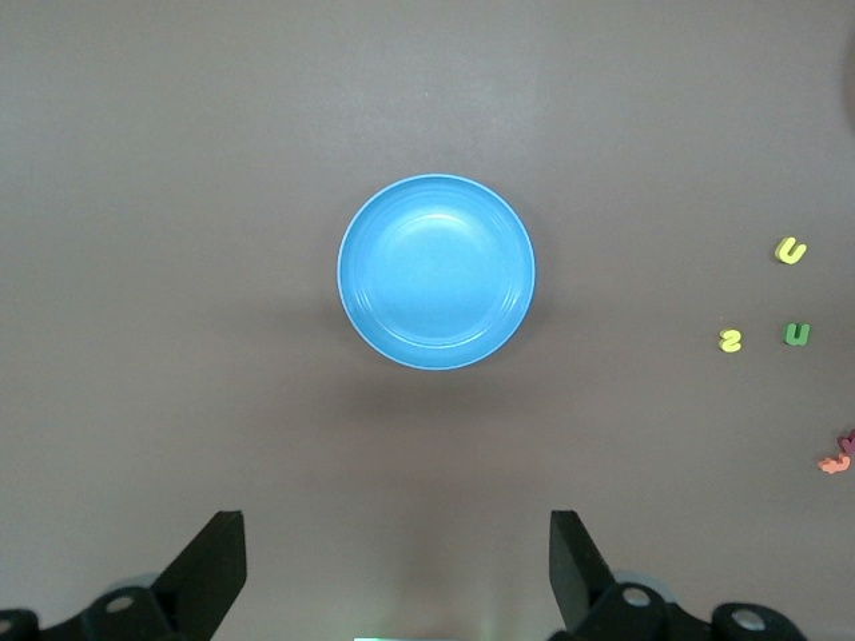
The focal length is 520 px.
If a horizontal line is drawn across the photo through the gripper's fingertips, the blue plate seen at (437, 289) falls above it.
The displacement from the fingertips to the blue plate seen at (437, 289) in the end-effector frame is 2 centimetres to the right, 7 centimetres up and 38 centimetres forward.
